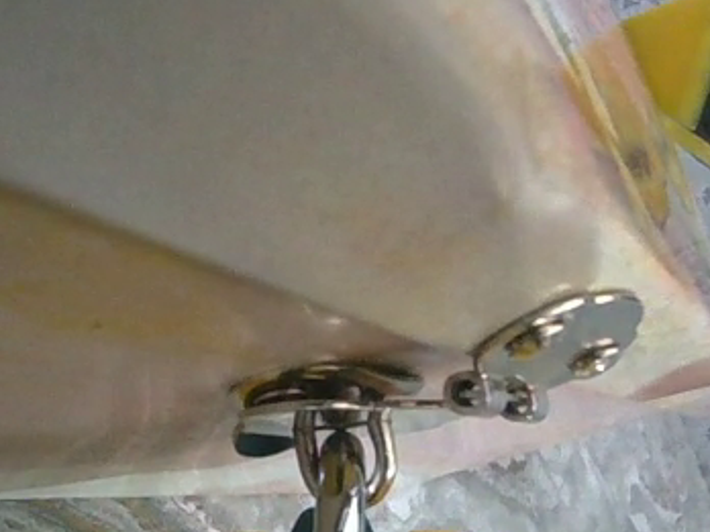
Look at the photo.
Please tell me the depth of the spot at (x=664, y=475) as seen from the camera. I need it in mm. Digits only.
475

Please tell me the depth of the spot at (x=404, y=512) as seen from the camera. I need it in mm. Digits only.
191

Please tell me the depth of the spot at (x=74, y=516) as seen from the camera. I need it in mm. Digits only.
112

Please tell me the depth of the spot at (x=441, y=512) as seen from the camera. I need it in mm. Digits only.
208

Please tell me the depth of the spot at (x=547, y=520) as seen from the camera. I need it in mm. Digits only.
276

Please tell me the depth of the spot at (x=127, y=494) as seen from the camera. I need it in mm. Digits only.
119

